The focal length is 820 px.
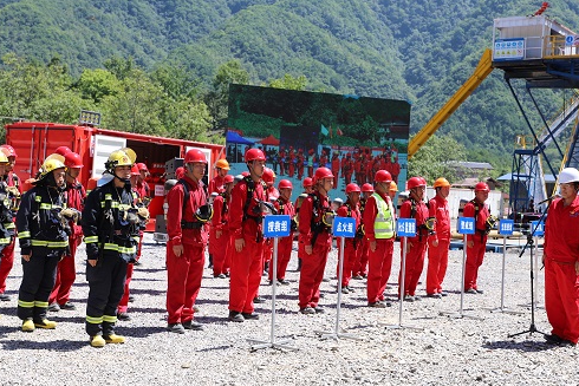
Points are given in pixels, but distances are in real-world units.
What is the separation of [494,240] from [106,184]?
24776 millimetres

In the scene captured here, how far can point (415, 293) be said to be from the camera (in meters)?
15.5

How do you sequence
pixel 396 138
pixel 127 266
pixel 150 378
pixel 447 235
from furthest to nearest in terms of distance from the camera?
pixel 396 138 → pixel 447 235 → pixel 127 266 → pixel 150 378

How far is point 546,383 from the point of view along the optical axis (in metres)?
8.42

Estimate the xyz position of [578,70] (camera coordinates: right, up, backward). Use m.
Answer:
(14.08, 5.99, -40.26)

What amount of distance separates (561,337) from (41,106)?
5019cm

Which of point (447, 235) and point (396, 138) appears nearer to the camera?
point (447, 235)

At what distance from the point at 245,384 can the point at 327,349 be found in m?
2.03

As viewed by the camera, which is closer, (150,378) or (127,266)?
(150,378)

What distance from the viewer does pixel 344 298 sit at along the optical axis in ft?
49.0

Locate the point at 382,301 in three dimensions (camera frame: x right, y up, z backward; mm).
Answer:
(1540, -1804, -13746)

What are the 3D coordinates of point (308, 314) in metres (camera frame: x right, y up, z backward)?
(0.29, -1.83, -12.42)

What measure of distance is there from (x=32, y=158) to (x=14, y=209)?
1112cm

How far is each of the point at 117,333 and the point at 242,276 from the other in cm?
205

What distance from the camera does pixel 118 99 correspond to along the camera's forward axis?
61.3 meters

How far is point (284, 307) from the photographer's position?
1316 centimetres

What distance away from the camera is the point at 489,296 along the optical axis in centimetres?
1593

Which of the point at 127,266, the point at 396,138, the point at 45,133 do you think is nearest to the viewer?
the point at 127,266

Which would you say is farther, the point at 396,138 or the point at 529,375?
the point at 396,138

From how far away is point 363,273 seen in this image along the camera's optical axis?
19211mm

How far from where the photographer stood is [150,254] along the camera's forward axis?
21349 millimetres

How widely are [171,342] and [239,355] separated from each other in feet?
3.31

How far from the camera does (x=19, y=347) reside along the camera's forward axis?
28.9 feet
